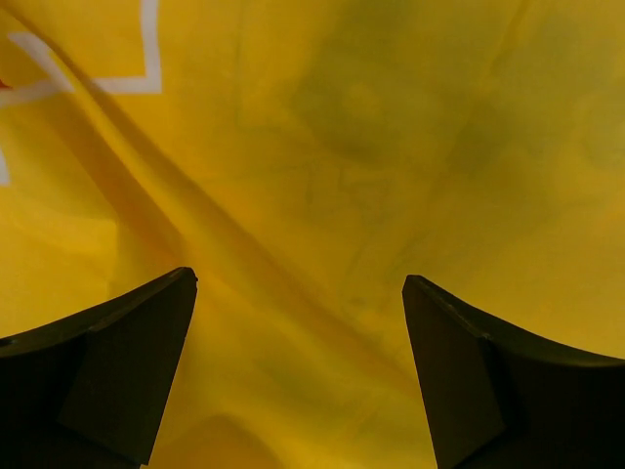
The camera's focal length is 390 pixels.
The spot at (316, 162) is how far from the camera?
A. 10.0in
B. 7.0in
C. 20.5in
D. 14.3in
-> B
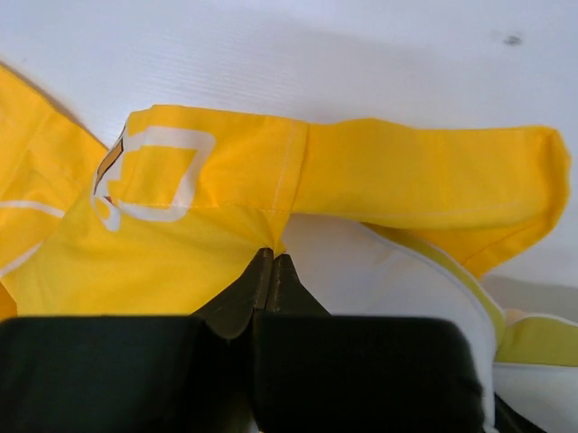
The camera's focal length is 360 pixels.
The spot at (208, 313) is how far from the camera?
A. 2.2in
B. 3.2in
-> B
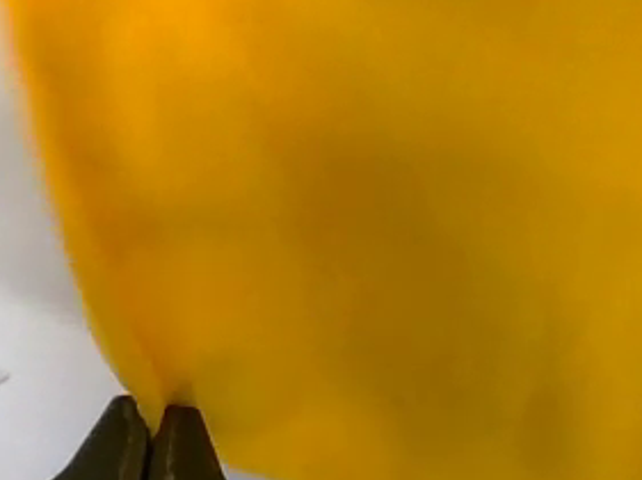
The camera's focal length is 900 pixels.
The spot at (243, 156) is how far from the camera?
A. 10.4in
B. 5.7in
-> B
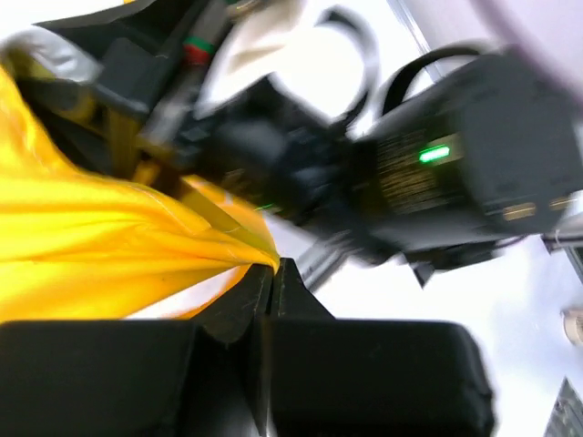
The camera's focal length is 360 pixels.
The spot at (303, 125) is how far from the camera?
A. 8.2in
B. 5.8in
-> B
